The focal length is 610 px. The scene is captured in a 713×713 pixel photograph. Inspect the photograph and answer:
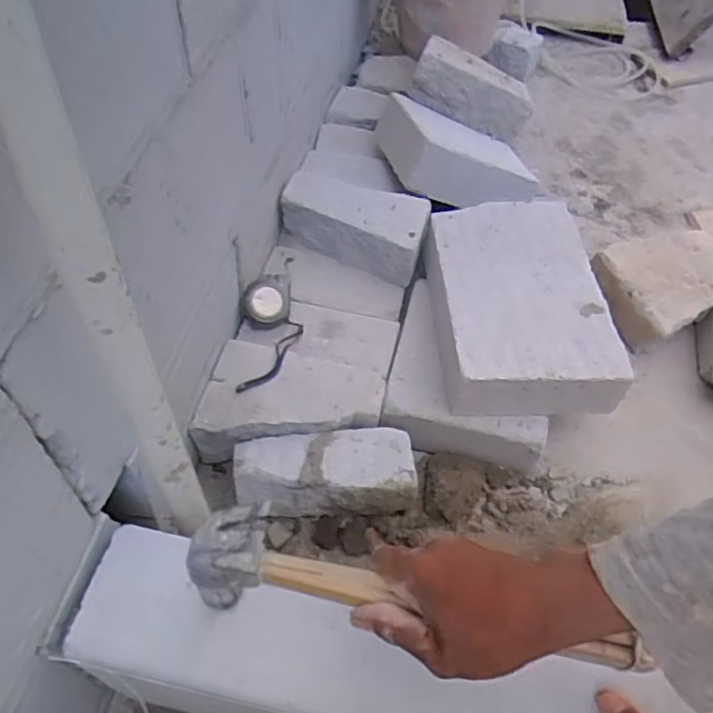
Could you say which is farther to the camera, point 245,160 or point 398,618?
point 245,160

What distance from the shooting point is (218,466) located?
0.76m

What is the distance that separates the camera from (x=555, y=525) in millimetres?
730

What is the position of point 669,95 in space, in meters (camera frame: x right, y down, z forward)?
(0.723, -0.604, 1.407)

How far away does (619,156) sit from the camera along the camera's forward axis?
4.093ft

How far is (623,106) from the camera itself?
1366mm

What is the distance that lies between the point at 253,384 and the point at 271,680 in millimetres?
340

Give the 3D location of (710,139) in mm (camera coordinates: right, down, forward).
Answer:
(783, -480, 1347)

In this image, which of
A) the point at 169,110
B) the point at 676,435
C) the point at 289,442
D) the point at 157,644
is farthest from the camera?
the point at 676,435

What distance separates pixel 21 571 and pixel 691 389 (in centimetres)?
84.8

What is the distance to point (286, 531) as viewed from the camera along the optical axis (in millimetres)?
696

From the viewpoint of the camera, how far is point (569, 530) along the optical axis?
28.65 inches

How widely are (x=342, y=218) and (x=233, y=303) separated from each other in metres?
0.20

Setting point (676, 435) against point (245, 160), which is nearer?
point (245, 160)

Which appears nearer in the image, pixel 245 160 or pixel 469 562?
pixel 469 562

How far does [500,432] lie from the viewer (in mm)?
719

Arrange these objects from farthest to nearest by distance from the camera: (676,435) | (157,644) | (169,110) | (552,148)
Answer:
(552,148), (676,435), (169,110), (157,644)

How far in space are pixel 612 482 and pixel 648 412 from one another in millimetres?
137

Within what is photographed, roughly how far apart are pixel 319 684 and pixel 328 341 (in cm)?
43.9

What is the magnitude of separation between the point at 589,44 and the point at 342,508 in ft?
4.68

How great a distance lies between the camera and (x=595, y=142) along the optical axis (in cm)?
127.0

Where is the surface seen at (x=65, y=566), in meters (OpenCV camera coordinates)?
(-0.214, 0.154, 0.447)

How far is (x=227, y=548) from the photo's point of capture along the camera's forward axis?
1.142 ft
